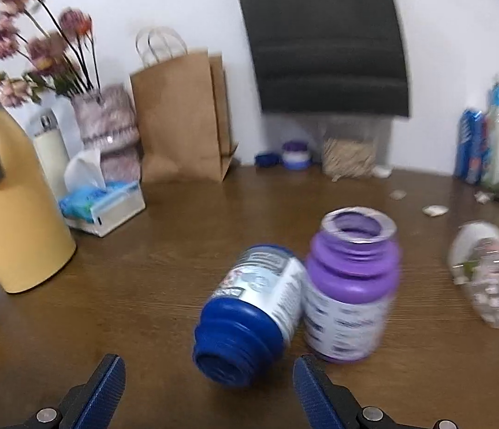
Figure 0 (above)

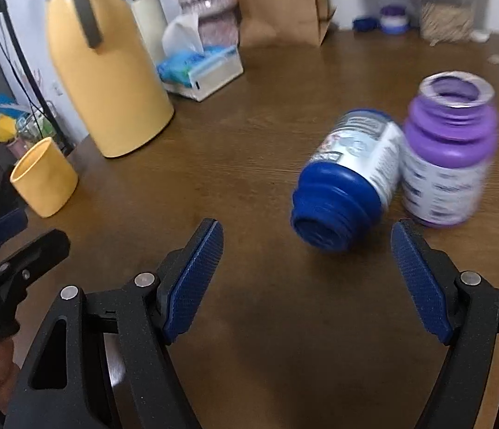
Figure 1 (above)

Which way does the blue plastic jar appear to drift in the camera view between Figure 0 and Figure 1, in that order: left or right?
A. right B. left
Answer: A
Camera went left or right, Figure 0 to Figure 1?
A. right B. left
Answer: B
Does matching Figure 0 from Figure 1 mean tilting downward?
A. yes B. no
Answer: B
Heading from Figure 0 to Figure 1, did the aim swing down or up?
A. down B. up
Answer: A
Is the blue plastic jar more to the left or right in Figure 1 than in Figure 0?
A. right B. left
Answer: A
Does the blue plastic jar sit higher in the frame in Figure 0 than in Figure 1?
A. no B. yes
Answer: A
